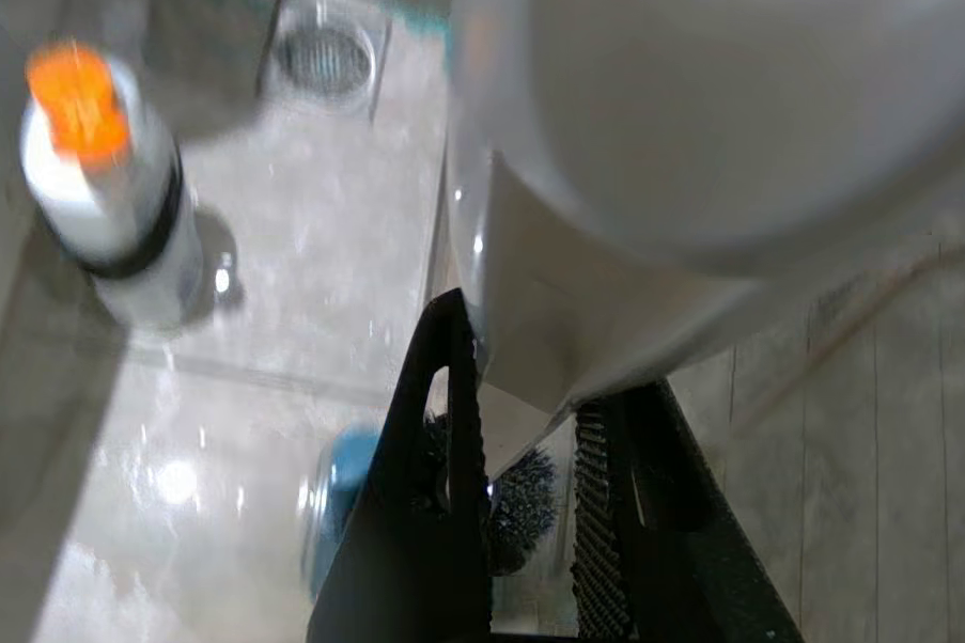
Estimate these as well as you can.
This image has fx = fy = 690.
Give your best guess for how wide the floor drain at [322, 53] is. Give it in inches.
3.2
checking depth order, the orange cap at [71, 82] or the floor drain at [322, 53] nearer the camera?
orange cap
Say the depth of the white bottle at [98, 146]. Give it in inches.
10.7
